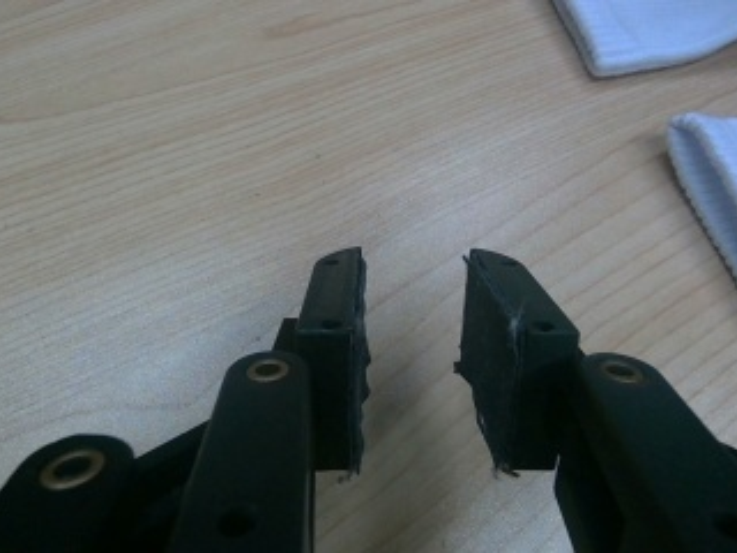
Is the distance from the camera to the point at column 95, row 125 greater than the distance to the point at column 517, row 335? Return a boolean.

true

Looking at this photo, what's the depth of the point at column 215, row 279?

about 13.4 cm

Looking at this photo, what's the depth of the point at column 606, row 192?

about 15.4 cm

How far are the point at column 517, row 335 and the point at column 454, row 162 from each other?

about 9.1 cm

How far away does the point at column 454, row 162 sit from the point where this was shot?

about 15.5 cm

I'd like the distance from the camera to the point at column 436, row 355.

about 12.8 cm

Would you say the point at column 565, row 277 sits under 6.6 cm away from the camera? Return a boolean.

false

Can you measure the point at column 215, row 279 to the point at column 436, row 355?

about 6.2 cm

